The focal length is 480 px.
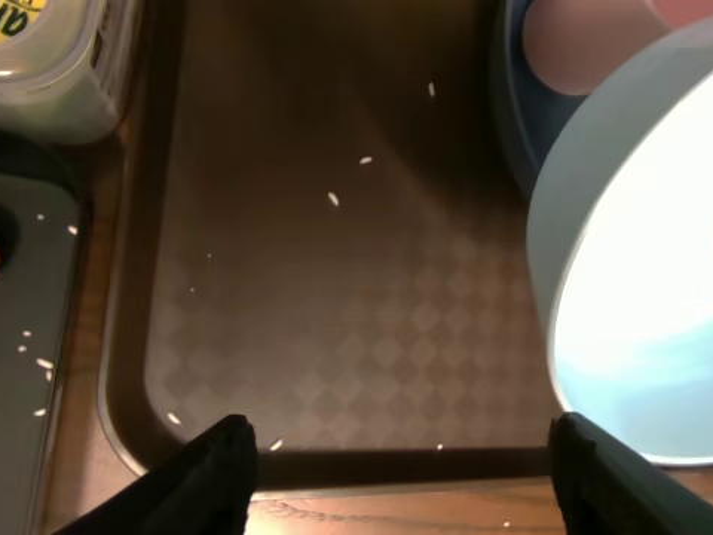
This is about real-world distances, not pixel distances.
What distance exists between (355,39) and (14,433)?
0.703ft

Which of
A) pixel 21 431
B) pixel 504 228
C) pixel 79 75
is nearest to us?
pixel 79 75

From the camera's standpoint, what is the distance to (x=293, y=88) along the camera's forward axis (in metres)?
0.218

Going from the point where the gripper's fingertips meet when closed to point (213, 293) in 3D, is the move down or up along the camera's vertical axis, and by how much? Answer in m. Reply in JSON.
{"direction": "up", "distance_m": 0.023}

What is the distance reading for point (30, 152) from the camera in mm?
192

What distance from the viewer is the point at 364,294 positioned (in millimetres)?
225

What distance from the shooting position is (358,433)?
0.734ft

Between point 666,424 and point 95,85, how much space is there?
0.197 m

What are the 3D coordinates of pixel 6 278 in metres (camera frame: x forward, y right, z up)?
(0.191, -0.130, -0.004)

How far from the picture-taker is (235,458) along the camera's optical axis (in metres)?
0.094

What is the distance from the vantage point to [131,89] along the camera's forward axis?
19.3 centimetres

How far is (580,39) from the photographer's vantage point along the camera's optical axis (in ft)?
0.769

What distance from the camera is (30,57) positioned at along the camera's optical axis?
127 millimetres

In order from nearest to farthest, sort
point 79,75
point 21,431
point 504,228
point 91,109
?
point 79,75
point 91,109
point 21,431
point 504,228

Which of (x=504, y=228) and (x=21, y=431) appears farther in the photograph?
(x=504, y=228)

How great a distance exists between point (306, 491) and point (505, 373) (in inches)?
4.42

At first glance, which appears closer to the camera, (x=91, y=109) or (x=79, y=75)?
(x=79, y=75)

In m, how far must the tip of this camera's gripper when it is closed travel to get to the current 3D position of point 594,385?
0.069

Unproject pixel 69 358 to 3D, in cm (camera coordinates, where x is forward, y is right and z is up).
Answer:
(19.6, -11.1, -3.5)

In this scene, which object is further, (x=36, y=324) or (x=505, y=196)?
(x=505, y=196)

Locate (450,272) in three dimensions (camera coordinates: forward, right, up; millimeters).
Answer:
(236, 47, -3)

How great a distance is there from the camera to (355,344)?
224 mm

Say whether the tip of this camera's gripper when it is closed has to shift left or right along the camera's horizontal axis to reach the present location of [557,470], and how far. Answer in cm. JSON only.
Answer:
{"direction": "right", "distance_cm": 3.1}

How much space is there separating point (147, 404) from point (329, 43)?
6.87 inches

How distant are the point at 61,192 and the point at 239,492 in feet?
0.500

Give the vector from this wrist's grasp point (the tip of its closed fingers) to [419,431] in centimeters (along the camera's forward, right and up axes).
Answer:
(13.6, 2.3, -4.6)
